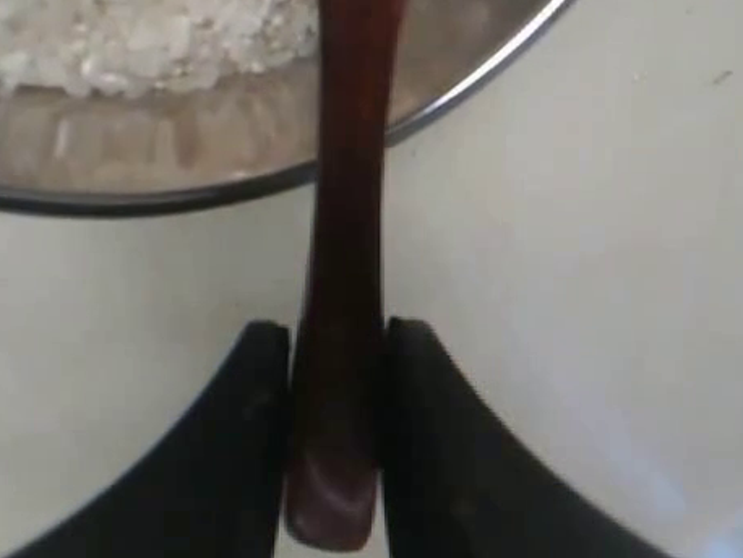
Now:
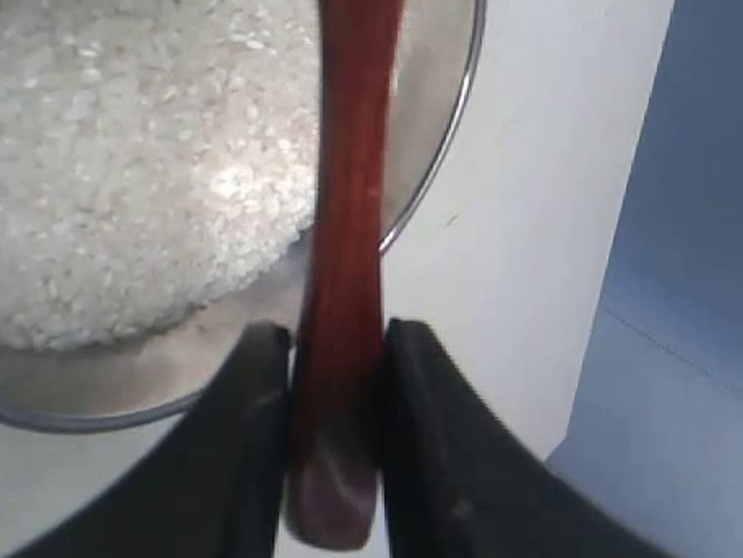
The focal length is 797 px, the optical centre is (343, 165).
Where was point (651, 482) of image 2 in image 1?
out of view
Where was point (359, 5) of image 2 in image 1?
moved
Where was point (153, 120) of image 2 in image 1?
out of view
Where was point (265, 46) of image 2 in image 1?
out of view
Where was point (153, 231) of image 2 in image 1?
out of view
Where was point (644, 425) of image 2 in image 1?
out of view
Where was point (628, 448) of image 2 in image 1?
out of view
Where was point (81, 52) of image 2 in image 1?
out of view
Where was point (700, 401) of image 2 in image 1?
out of view
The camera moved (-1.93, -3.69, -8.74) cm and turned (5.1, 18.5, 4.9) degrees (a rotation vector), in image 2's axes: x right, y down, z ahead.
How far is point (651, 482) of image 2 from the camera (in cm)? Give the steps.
Match in image 1: out of view, so can't triangulate
Depth by eye ≈ 90.9 cm
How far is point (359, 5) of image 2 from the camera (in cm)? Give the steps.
Match in image 1: it moved, so can't triangulate
Depth by eye ≈ 9.0 cm
